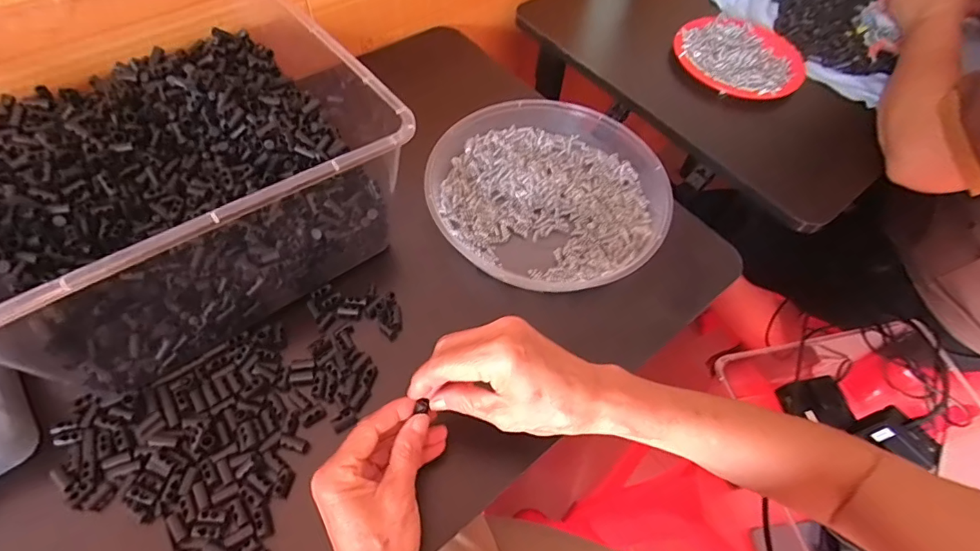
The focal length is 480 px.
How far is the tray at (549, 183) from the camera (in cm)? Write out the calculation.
Opposite edges: (425, 197), (674, 199)
True span ≈ 24.6 cm
Span in pixels = √((674 − 425)² + (199 − 197)²) = 249 px
Depth = focal length × true span ÷ span in pixels = 480 × 24.6 ÷ 249 = 47.4 cm
